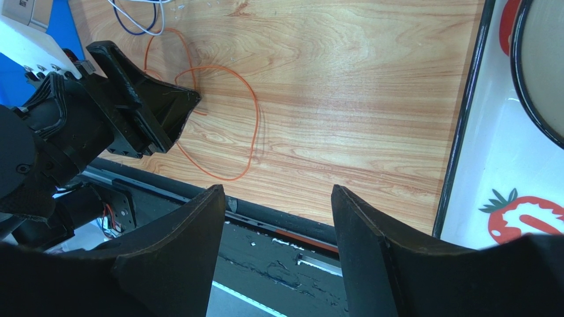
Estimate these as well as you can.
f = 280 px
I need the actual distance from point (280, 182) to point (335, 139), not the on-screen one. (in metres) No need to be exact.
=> around 0.08 metres
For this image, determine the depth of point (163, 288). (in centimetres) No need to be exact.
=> around 7 centimetres
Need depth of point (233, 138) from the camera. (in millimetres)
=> around 314 millimetres
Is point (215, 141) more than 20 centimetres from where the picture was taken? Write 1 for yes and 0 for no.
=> 1
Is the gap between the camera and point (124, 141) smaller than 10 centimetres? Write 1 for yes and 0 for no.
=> 0
